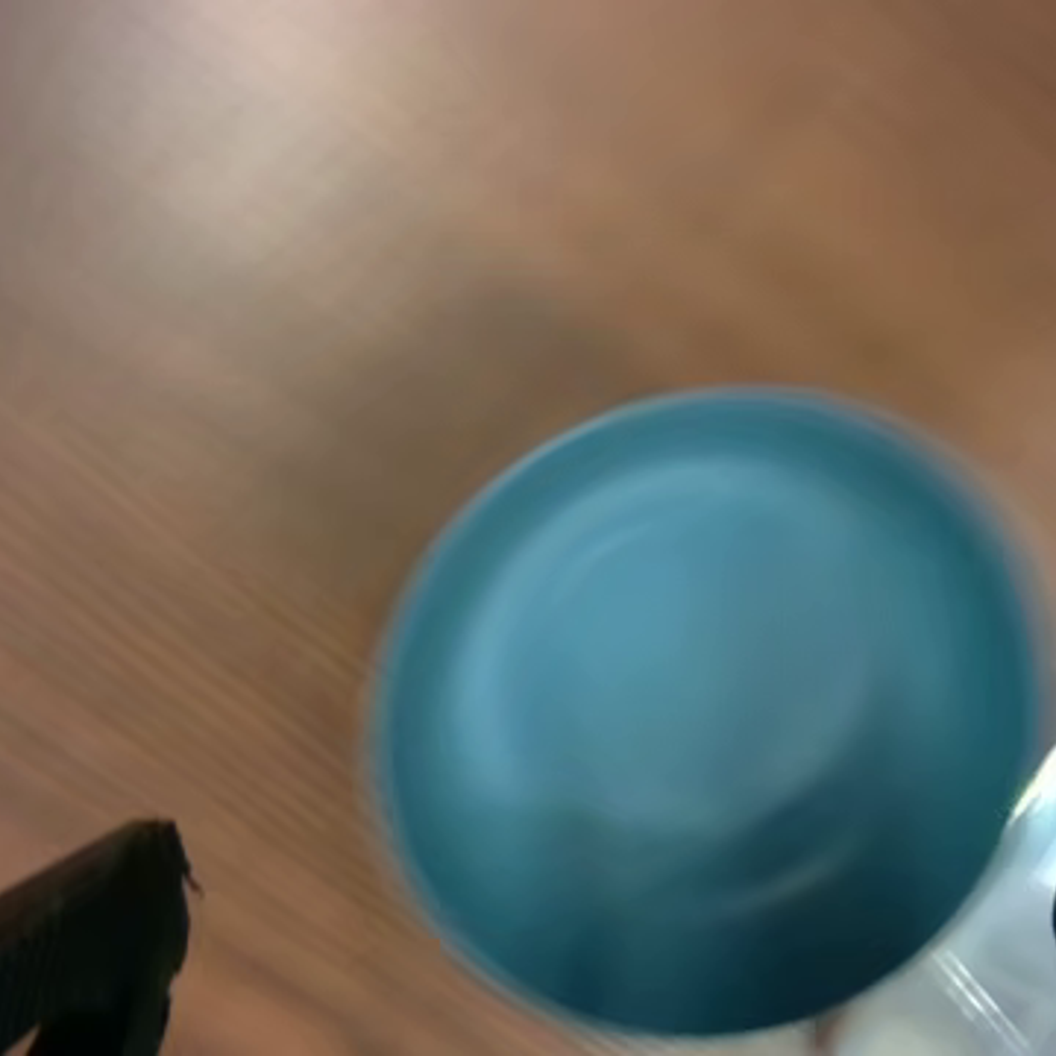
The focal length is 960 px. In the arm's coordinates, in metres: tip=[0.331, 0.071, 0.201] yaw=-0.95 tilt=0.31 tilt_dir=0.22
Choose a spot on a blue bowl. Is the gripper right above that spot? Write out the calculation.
Blue bowl: pixel (708, 705)
Spot straight below the gripper: (544, 525)
Gap right in the image ~ 0.056 m
Gap up in the image ~ -0.063 m
Image right, in the arm's axes = (cos(yaw), sin(yaw)) = (cos(-0.95), sin(-0.95)) = (0.582, -0.813)
Image up, in the arm's axes = (-sin(yaw), cos(yaw)) = (0.813, 0.582)
Move = gap right * image right + gap up * image up = 0.056 * (0.582, -0.813) + (-0.063) * (0.813, 0.582) = (-0.019, -0.082) m
New position = tip + move = (0.331, 0.071) + (-0.019, -0.082) = (0.312, -0.011) m
Distance to move = sqrt((-0.019)**2 + (-0.082)**2) = 0.084 m
Lined up (within 0.02 m)? 0.084 >= 0.02, so no
